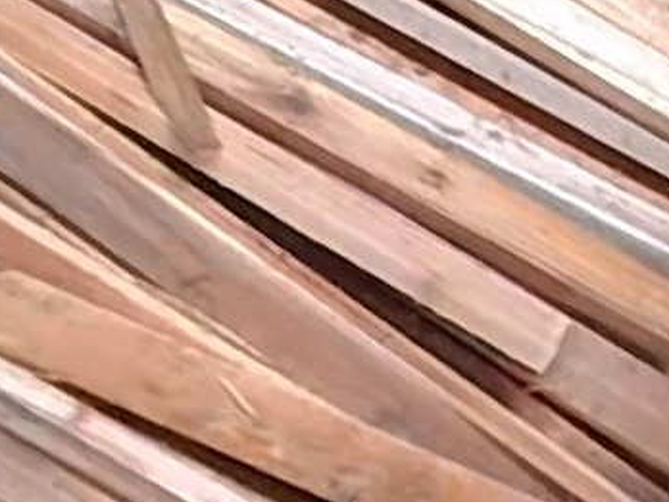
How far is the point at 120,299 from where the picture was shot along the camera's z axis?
2.081 feet

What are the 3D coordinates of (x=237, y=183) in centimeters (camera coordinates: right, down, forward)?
(-5.3, -3.7, 63.7)

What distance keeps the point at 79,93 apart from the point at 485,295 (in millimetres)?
252

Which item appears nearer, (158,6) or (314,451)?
(314,451)

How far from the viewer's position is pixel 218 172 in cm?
63.5

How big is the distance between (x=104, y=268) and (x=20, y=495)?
0.13 metres

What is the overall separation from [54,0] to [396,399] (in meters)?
0.31

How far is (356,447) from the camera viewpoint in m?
0.60

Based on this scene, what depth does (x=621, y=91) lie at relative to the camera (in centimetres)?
70.1

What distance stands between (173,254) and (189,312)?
3.4 centimetres

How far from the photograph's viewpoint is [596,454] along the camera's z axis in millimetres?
659

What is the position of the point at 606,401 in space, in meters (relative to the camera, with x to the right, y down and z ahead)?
(0.148, 0.082, 0.651)

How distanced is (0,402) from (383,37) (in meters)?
0.32

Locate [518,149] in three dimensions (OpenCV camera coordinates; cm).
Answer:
(10.9, -6.1, 70.4)

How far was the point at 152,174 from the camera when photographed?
64.7 centimetres

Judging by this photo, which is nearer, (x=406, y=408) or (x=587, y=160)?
(x=406, y=408)

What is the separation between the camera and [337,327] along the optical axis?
0.64m

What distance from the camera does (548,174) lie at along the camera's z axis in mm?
697

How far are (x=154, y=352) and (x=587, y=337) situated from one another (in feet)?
0.78

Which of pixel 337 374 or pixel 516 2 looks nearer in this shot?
pixel 337 374

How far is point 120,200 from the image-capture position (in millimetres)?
636
